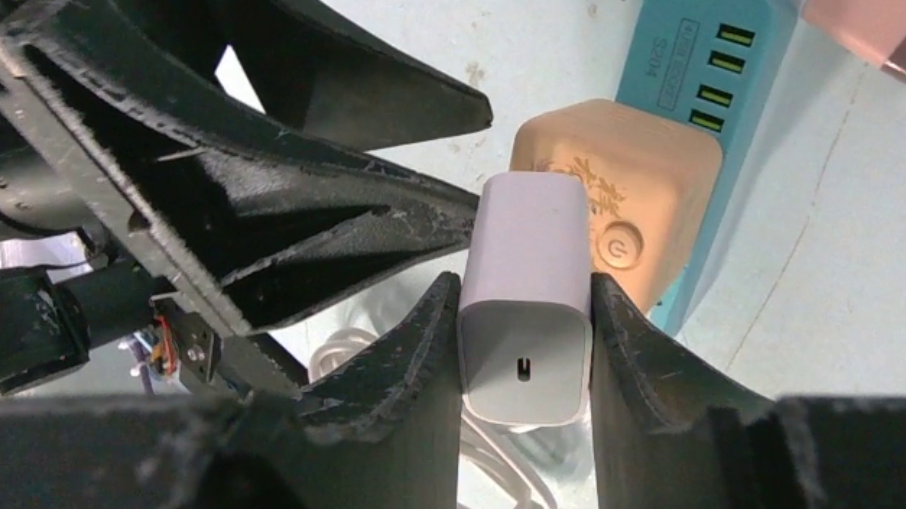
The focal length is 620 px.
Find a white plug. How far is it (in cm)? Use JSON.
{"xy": [526, 289], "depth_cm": 11.9}
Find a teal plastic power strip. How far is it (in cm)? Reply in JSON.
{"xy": [714, 29], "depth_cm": 21.4}
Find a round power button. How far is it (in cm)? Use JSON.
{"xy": [620, 243], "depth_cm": 18.5}
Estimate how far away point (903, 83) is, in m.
0.195
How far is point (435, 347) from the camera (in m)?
0.098
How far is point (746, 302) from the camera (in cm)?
26.5
